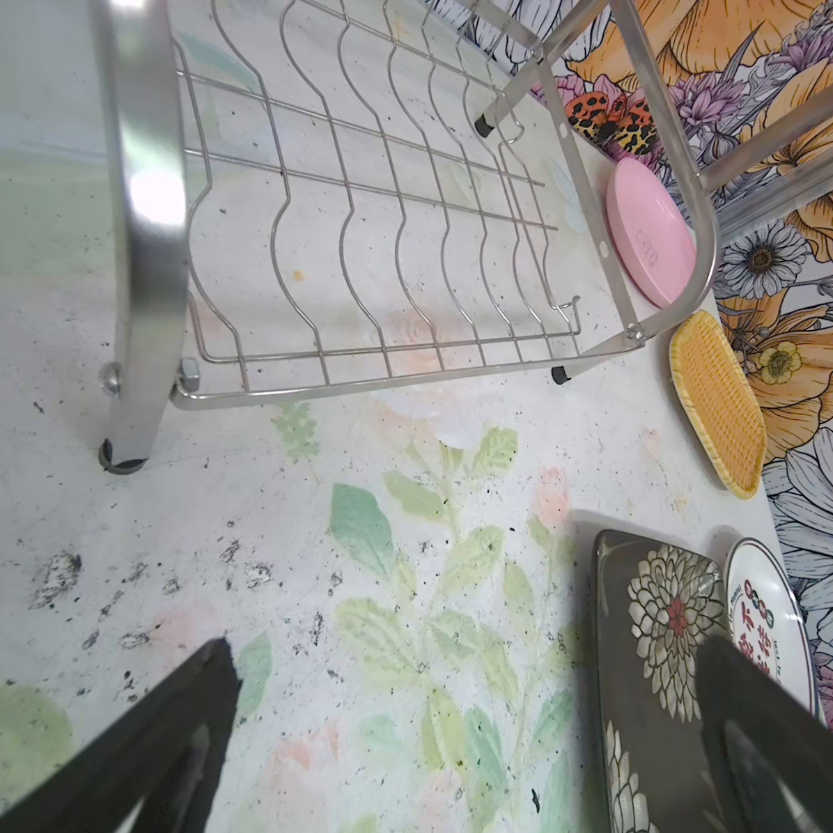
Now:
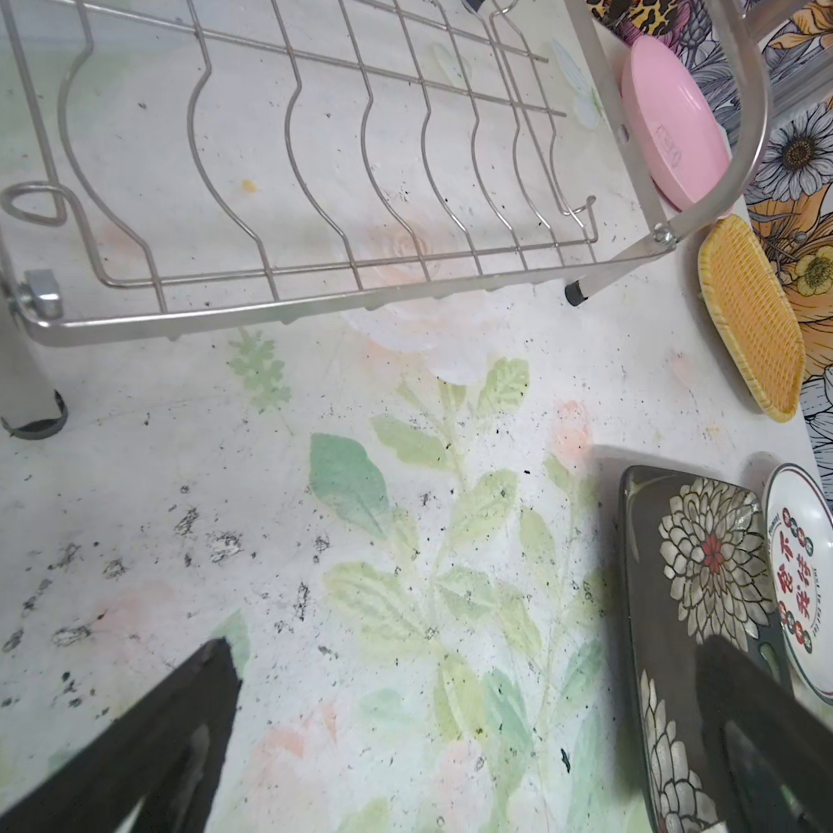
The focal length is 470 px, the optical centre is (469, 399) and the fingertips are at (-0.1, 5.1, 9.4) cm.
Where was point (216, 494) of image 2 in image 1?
[255, 529]
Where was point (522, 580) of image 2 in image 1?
[504, 627]
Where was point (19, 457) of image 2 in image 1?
[109, 488]
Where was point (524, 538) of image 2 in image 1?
[507, 588]
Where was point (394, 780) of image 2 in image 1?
[383, 800]
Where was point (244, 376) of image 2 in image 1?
[283, 431]
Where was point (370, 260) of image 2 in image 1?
[397, 346]
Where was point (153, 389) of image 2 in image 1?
[213, 438]
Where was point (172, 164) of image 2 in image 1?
[241, 257]
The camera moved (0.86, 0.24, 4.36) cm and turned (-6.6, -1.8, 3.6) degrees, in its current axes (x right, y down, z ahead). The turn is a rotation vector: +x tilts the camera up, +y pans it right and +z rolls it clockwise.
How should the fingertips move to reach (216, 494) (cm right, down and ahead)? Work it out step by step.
Match in image 1: (255, 529)
Lens distortion: small
With the camera's turn undone = (255, 529) rotated by (6.6, 1.8, -3.6) degrees = (284, 483)
Parallax in x = 284 - 216 = 68 px
Pixels from centre = 284 - 469 = -185 px
Depth = (focal length * move right - pixels from centre * move ahead) / parallax = (470 * 0.86 - (-185) * 4.36) / 68 = (404.2 - (-806.6)) / 68 = 1210.8 / 68 = 17.8 cm
Right of the camera: about -9.6 cm
Down from the camera: about 3.3 cm
From the fingertips = (right, down, depth) - fingertips = (-9.6, 3.3, 17.8) - (-0.1, 5.1, 9.4) = (-9.5, -1.8, 8.4) cm
Between the fingers? no
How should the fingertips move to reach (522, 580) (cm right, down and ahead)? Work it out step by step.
Match in image 1: (504, 627)
Lens distortion: small, but non-square pixels can throw off triangulation
Estimated depth: about 26.1 cm
Right of the camera: about 2.9 cm
Down from the camera: about 9.4 cm
From the fingertips = (right, down, depth) - fingertips = (2.9, 9.4, 26.1) - (-0.1, 5.1, 9.4) = (3.0, 4.3, 16.7) cm
Between the fingers? no
